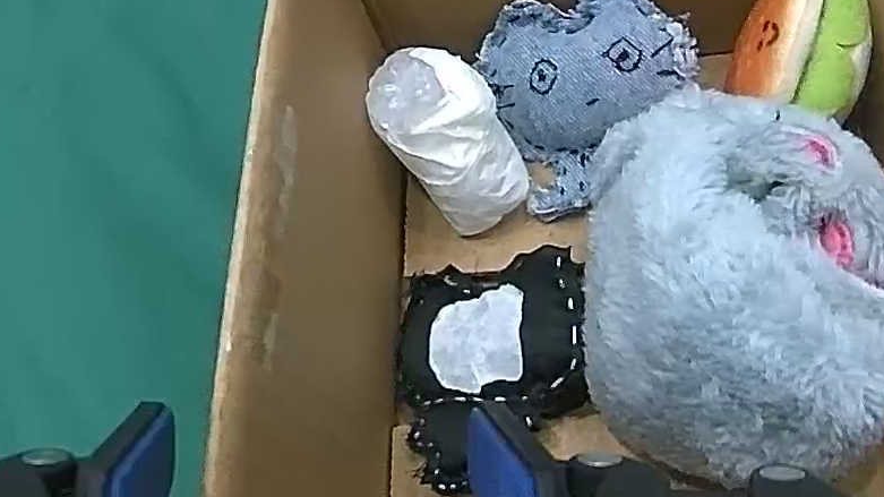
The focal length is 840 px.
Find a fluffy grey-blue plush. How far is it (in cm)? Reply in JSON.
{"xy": [754, 292], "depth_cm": 13.0}
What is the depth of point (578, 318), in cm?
18.7
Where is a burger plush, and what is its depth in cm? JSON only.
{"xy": [799, 37], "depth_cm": 16.8}
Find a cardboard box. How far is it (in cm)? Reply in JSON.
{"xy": [267, 258], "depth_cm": 15.1}
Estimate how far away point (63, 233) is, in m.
0.317
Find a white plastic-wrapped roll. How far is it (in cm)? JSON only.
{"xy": [448, 139], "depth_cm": 19.7}
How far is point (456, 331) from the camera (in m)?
0.195
